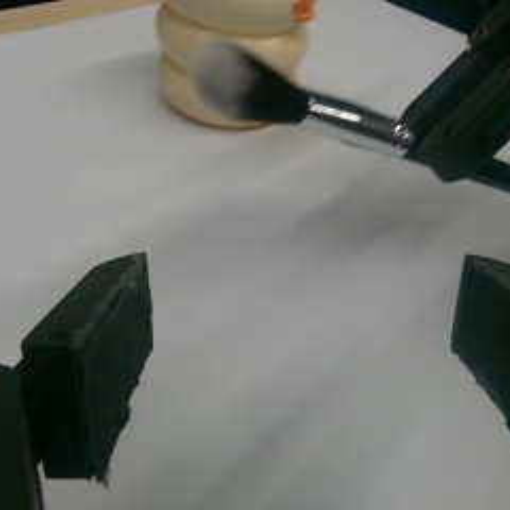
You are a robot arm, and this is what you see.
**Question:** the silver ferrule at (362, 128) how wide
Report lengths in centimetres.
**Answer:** 1.3 cm

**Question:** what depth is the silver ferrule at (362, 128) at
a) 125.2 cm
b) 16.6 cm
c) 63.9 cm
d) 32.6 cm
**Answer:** b) 16.6 cm

